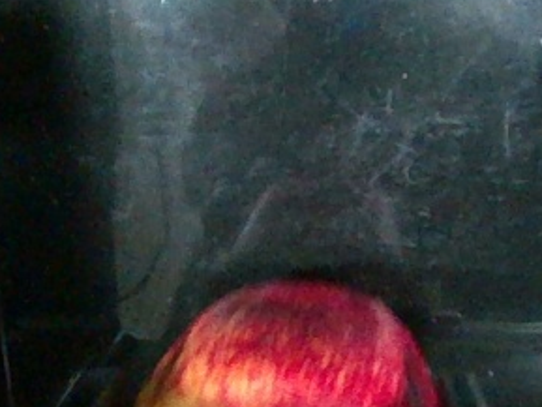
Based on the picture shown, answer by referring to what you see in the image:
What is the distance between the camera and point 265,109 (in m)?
0.178

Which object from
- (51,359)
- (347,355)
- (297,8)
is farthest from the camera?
(51,359)

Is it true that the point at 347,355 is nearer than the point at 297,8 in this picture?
Yes

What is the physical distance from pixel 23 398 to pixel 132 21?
0.379 ft

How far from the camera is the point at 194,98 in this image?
0.181 metres

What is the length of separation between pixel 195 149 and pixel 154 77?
0.020 metres

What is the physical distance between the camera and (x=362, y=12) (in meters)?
0.166

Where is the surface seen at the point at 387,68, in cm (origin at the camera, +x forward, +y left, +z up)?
(17.0, -2.8, 3.2)

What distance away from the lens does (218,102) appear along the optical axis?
18.0 centimetres

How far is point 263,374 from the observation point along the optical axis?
0.474ft

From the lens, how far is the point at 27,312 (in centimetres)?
20.9

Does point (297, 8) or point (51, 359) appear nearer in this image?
point (297, 8)

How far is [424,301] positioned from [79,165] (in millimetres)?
96

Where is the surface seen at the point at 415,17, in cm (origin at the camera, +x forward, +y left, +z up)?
(16.5, -3.4, 4.3)

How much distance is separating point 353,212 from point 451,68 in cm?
4.4

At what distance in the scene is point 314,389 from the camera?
0.460 feet

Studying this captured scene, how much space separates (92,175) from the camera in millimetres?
192
